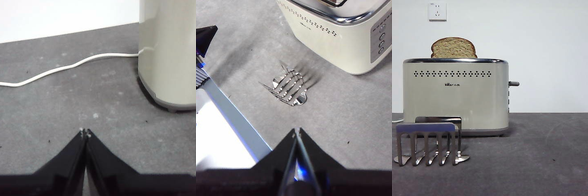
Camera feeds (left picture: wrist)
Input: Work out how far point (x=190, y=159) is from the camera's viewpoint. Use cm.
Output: About 25 cm
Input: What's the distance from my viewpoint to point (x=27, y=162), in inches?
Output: About 11 in
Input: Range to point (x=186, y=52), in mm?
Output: About 247 mm
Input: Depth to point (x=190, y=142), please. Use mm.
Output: About 271 mm
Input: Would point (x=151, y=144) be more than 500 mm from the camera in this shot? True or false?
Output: False
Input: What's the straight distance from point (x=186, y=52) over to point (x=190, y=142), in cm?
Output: About 11 cm
